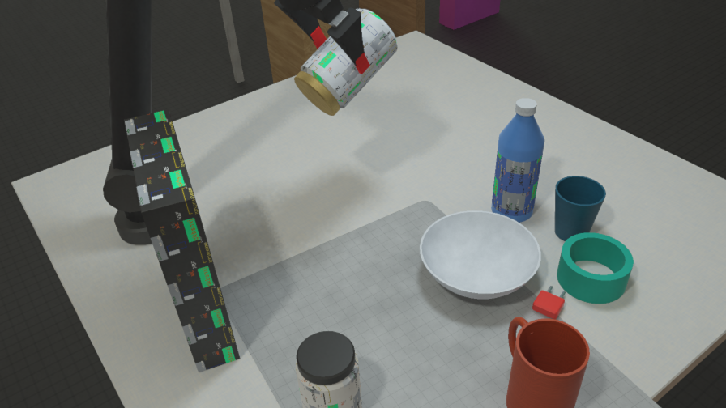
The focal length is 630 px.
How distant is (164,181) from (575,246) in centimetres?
59.1

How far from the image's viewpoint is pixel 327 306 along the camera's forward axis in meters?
0.908

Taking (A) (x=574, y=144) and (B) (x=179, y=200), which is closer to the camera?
(B) (x=179, y=200)

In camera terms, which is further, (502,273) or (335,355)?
(502,273)

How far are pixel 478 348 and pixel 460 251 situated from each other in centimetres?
18.1

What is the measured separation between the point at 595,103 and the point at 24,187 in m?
2.223

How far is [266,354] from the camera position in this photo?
847mm

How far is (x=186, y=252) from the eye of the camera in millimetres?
704

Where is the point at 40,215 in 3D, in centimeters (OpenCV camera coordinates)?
(-56.6, 2.1, 110.2)

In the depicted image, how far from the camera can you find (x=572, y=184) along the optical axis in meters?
0.984

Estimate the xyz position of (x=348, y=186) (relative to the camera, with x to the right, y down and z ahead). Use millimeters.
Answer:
(-27, -31, 1125)

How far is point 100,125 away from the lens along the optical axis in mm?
2693

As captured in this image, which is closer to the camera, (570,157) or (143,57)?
(143,57)

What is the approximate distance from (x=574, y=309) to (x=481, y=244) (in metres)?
0.170

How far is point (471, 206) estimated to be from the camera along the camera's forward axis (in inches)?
41.94

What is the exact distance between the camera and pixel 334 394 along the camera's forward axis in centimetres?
69.8

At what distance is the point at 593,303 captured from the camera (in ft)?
2.916

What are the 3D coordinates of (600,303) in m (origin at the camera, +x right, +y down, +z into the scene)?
(0.337, 0.141, 0.887)

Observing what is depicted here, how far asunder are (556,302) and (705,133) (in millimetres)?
1936

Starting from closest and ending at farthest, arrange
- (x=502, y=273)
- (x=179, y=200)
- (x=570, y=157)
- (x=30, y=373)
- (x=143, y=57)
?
1. (x=179, y=200)
2. (x=143, y=57)
3. (x=502, y=273)
4. (x=570, y=157)
5. (x=30, y=373)

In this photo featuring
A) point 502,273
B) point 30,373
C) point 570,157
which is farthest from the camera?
point 30,373

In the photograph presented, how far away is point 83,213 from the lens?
1.101 metres

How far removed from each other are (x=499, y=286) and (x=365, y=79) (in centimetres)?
35.9
